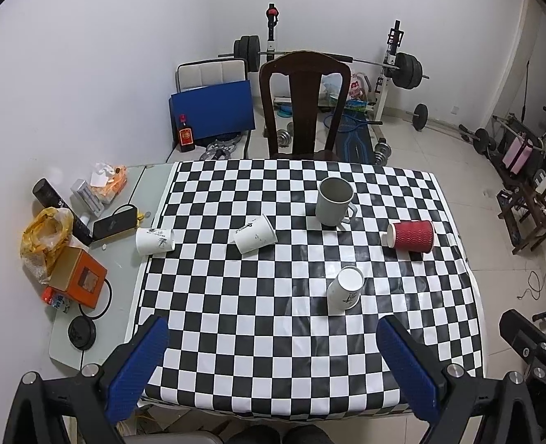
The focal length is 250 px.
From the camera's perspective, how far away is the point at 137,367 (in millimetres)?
74

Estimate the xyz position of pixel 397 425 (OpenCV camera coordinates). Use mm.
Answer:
(600, 940, 792)

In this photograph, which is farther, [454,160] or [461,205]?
[454,160]

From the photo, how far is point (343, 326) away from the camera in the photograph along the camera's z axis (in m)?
0.474

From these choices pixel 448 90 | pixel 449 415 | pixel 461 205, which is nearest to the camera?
pixel 449 415

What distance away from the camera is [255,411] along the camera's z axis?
0.378 meters

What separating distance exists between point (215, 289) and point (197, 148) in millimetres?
967

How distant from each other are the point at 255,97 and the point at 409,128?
1.591 metres

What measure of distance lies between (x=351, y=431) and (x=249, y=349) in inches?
33.92

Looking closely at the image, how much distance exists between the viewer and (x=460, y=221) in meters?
1.504

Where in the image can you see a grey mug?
(334, 201)

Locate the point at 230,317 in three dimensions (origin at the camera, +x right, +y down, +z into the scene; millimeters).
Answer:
(-87, 195, 490)

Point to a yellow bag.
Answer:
(45, 239)

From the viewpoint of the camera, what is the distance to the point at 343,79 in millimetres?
1001

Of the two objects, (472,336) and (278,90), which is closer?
(472,336)

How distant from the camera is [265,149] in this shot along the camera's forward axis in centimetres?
175.9

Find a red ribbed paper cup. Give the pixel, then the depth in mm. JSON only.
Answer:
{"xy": [411, 234], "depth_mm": 529}

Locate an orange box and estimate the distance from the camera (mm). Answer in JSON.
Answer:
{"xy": [78, 278], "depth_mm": 435}

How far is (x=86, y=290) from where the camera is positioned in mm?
463

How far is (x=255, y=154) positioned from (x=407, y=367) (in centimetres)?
166.0

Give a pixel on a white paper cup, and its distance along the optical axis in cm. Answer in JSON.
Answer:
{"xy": [345, 289], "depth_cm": 43.6}

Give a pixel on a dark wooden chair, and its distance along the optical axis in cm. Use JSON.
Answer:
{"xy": [305, 103], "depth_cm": 107.4}

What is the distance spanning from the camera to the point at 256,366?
1.411ft
